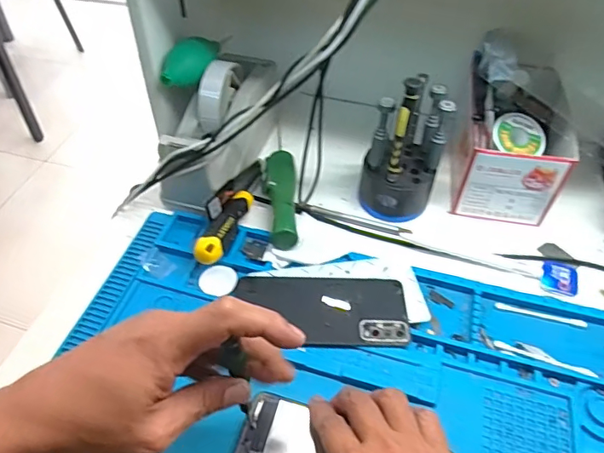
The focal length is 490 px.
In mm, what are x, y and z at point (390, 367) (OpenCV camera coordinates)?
(76, 121, 427)

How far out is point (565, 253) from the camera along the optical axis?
1.746 ft

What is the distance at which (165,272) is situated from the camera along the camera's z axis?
1.610ft

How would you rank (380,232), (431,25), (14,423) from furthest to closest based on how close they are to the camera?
(431,25)
(380,232)
(14,423)

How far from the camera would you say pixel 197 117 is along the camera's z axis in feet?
1.79

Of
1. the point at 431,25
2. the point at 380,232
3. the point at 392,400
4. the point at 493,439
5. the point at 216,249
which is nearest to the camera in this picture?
the point at 392,400

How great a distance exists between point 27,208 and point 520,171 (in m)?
1.65

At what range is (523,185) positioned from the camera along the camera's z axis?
0.51m

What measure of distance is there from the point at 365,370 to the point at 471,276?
15.3 cm

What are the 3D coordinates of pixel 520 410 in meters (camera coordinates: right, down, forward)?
(0.178, 0.150, 0.412)

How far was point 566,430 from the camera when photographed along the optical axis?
1.313 feet

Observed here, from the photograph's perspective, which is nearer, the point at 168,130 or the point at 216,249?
the point at 216,249

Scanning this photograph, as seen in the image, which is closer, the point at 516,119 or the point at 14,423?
the point at 14,423

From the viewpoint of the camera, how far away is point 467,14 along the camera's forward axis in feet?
1.93

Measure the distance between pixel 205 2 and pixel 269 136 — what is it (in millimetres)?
190

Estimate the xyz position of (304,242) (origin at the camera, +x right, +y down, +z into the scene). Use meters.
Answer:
(0.002, 0.017, 0.518)

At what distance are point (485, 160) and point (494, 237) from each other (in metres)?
0.09

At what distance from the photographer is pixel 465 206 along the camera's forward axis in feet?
1.80

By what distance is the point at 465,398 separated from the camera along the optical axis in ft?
1.36

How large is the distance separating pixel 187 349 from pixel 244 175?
0.31 m

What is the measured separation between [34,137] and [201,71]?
1475mm

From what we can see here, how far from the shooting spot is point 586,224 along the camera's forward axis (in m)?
0.56

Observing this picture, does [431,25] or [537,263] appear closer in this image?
[537,263]
